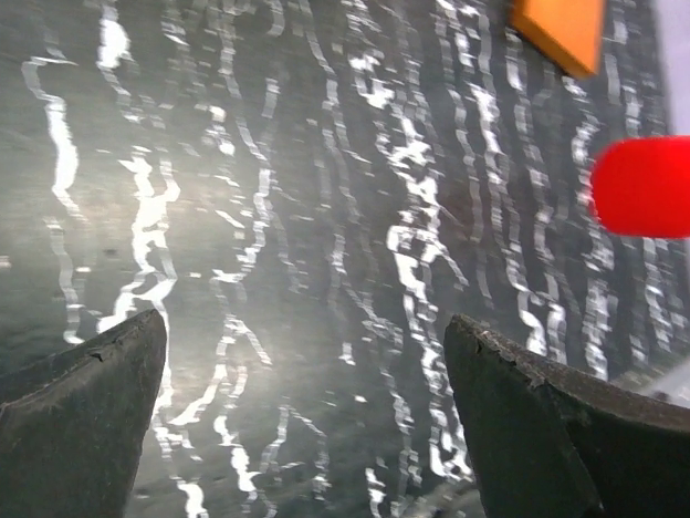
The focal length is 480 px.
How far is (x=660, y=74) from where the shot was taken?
669 mm

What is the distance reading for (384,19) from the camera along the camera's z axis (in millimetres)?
379

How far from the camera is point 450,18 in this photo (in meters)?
0.426

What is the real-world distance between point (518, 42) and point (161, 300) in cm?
42.3

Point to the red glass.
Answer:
(675, 187)

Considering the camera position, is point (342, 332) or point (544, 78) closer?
point (342, 332)

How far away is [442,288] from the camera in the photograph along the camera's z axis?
15.84 inches

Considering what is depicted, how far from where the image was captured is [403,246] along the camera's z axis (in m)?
0.379

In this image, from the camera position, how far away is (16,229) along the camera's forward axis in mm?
226

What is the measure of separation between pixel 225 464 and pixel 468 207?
28.5 centimetres

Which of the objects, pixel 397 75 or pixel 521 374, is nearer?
pixel 521 374

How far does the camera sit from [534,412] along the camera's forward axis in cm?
9.1

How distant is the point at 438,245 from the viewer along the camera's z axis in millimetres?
401

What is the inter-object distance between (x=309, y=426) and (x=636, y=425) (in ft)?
0.913

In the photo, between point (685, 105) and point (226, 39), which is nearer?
point (226, 39)

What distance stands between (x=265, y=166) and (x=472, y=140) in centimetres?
21.1

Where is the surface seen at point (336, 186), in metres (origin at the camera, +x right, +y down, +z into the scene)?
(-0.006, -0.052, 0.344)

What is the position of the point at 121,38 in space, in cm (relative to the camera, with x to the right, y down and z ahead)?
(-12.7, -12.5, 26.1)
